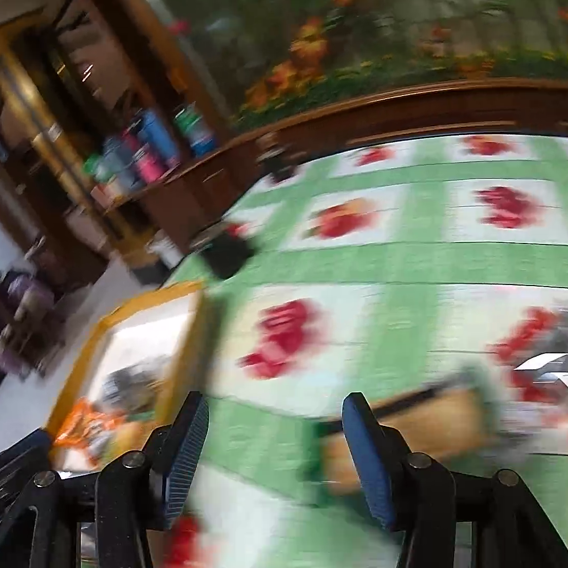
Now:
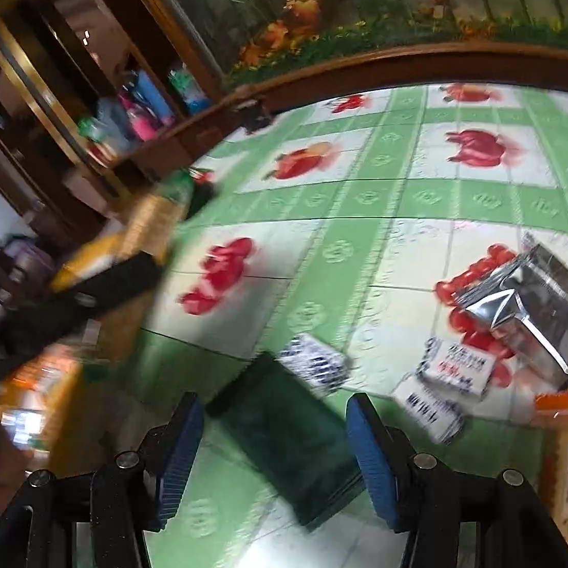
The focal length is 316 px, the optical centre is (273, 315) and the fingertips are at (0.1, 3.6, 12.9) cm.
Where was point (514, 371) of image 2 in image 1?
[557, 414]
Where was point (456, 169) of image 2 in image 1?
[491, 231]
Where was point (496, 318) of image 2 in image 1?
[540, 373]
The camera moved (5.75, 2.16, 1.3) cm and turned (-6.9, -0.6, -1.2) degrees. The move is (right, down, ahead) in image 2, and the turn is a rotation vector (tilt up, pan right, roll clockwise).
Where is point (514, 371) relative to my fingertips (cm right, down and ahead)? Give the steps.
In image 1: (557, 414)
Lens distortion: too large to triangulate
Depth by eye ≈ 11.7 cm
Right of the camera ≈ 11.5 cm
Down from the camera ≈ 2.6 cm
Offset = (right, down, depth) − fingertips = (11.5, 2.6, 11.7) − (0.1, 3.6, 12.9) = (11.4, -1.0, -1.2) cm
Between the fingers? no
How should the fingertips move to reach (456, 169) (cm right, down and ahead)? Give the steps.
In image 1: (491, 231)
Lens distortion: too large to triangulate
Depth by eye ≈ 22.0 cm
Right of the camera ≈ 16.0 cm
Down from the camera ≈ -12.8 cm
Offset = (right, down, depth) − fingertips = (16.0, -12.8, 22.0) − (0.1, 3.6, 12.9) = (15.9, -16.4, 9.1) cm
Between the fingers? no
